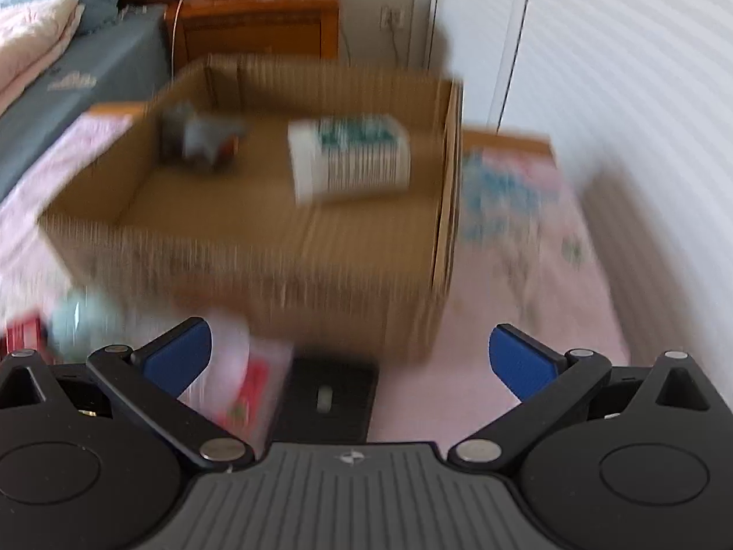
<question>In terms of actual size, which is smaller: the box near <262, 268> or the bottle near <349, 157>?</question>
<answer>The bottle.</answer>
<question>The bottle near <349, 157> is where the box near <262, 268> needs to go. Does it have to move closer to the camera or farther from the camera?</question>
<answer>Farther.</answer>
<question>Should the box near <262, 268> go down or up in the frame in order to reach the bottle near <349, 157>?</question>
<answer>Up.</answer>
